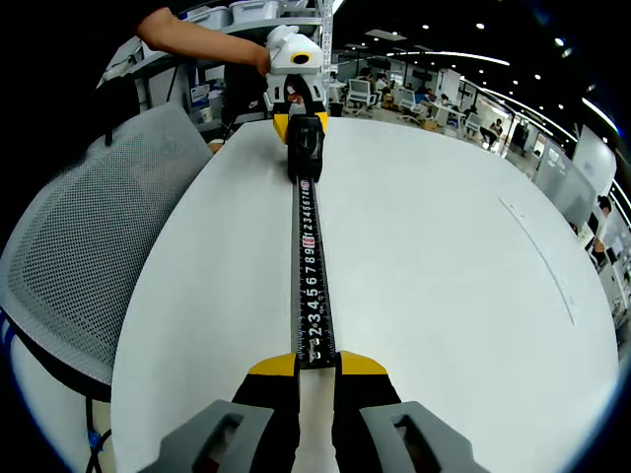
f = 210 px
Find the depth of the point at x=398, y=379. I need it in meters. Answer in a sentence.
In camera coordinates, the point at x=398, y=379 has a depth of 0.115 m.
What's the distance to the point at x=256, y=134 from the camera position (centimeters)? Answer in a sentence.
The point at x=256, y=134 lies at roughly 43.2 cm from the camera.
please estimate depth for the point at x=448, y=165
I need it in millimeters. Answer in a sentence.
The depth of the point at x=448, y=165 is 368 mm.
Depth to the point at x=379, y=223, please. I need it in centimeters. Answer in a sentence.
In this image, the depth of the point at x=379, y=223 is roughly 21.8 cm.
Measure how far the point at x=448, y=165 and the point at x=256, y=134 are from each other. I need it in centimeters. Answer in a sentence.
The 3D distance between the point at x=448, y=165 and the point at x=256, y=134 comes to 44.9 cm.
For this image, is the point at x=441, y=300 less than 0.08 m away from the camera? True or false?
false
